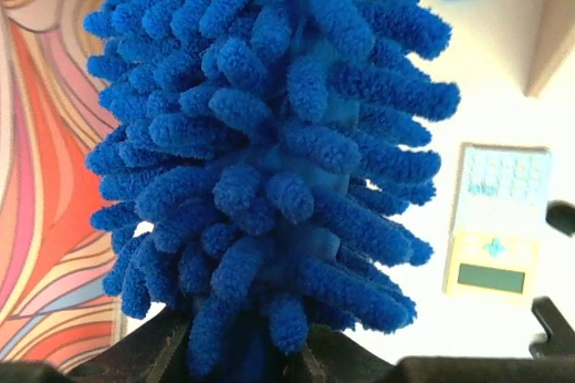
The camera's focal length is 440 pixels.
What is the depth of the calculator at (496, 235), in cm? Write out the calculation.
Real span ≈ 15.5 cm
Endpoints: (488, 298), (508, 147)
Span in the image = √((508 - 488)² + (298 - 147)²) = 152 px
Distance from the camera = focal length × real span / span in the image = 440 × 15.5 / 152 = 44.9 cm
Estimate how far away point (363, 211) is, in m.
0.096
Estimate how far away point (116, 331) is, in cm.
66.4
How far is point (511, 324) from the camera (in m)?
0.437
